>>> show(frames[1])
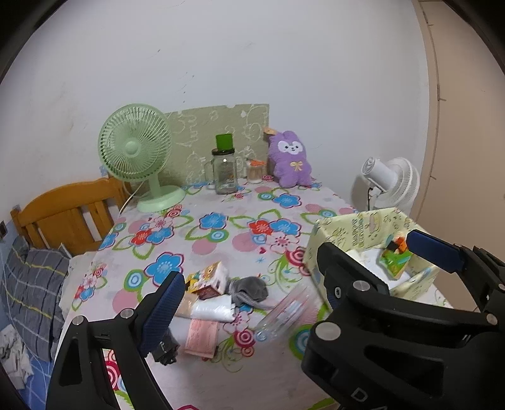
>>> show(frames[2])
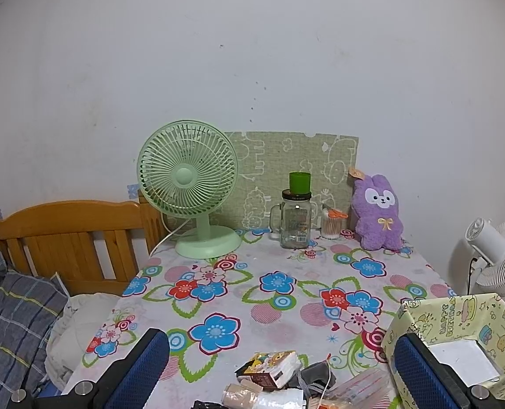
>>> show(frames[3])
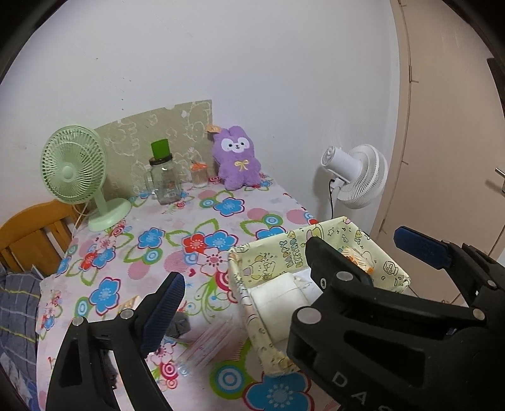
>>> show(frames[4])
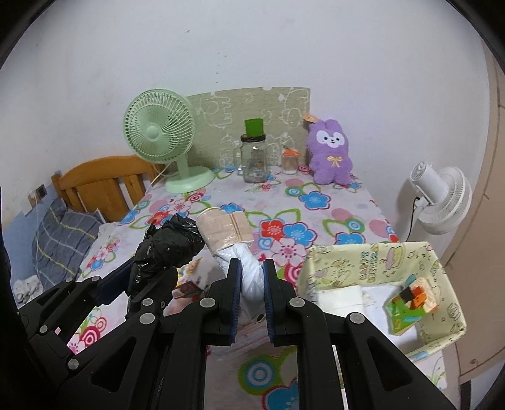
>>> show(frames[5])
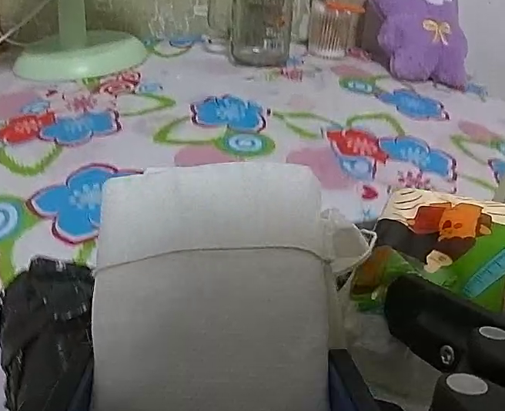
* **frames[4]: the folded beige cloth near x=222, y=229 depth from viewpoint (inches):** 5.4
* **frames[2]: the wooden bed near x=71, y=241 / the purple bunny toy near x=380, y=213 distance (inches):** 39.7
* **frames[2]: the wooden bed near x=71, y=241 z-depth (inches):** 32.1
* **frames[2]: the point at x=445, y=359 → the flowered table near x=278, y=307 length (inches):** 11.8
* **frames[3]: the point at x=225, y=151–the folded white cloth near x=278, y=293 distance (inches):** 18.4
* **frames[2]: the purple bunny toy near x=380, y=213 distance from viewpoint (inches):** 25.8
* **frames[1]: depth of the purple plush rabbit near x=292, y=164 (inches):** 24.4
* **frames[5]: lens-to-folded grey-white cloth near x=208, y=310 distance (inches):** 4.3
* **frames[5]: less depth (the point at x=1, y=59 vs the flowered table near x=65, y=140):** flowered table near x=65, y=140
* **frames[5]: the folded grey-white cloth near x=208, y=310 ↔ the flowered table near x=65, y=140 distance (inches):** 12.4
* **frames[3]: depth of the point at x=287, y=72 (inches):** 22.4
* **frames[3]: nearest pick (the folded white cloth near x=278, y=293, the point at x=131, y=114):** folded white cloth near x=278, y=293
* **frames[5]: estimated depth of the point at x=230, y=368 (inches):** 4.0
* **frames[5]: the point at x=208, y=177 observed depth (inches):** 5.2
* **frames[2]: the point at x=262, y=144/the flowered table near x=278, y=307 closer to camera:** flowered table near x=278, y=307
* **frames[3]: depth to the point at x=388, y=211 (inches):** 43.1
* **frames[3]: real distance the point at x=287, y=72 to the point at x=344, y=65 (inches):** 12.3
